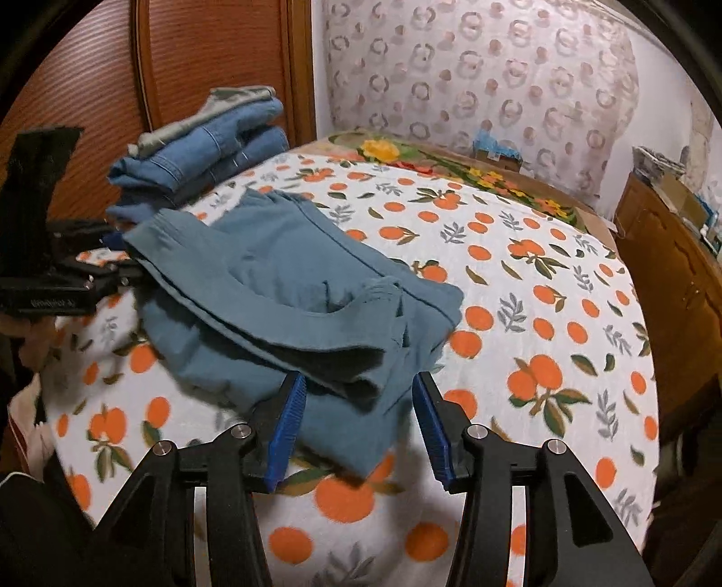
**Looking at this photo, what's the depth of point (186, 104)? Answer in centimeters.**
63.9 centimeters

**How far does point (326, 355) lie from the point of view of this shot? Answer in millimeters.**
133 millimeters

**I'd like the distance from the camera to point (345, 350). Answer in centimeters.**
13.2 centimeters

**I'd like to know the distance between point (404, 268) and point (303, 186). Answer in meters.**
0.183 meters

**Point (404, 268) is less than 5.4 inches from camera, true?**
nope

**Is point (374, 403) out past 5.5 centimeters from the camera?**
yep

